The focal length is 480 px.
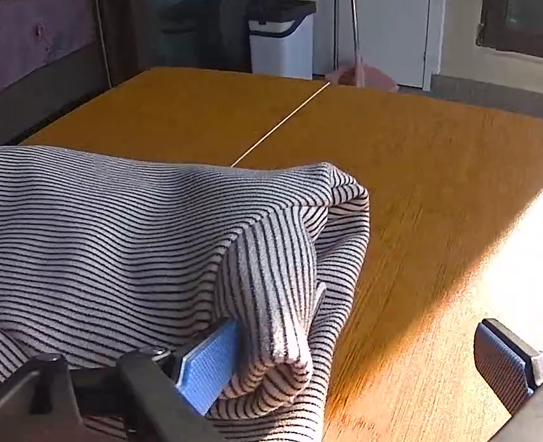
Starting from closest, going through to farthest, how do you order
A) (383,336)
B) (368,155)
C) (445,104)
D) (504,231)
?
(383,336)
(504,231)
(368,155)
(445,104)

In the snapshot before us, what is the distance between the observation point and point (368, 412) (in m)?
0.198

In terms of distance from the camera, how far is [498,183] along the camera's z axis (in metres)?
0.336

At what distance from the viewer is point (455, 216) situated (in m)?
0.308

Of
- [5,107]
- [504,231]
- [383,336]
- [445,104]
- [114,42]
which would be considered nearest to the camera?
[383,336]

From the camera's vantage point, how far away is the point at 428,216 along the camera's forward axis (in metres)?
0.311

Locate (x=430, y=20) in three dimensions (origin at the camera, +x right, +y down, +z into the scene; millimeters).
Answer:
(620, -823, 1727)

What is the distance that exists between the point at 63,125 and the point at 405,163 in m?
0.373

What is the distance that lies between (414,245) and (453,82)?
181.6cm

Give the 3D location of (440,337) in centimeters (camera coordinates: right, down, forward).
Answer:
(8.5, 6.0, 22.6)

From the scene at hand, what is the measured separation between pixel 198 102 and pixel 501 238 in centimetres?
35.3

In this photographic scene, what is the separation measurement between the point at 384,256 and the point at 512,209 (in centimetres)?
10.9

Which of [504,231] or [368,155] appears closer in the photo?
[504,231]

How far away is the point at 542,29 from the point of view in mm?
1565

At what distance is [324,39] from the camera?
6.157 feet

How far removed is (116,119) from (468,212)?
1.228 ft

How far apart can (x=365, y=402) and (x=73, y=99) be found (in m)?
1.992

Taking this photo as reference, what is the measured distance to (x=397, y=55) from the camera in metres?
1.862

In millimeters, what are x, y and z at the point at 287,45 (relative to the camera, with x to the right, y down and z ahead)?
(39, -602, 1562)

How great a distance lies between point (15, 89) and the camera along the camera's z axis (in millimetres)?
1584

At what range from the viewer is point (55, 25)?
164.5 cm

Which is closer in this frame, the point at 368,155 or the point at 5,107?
the point at 368,155

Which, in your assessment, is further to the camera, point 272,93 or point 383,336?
point 272,93
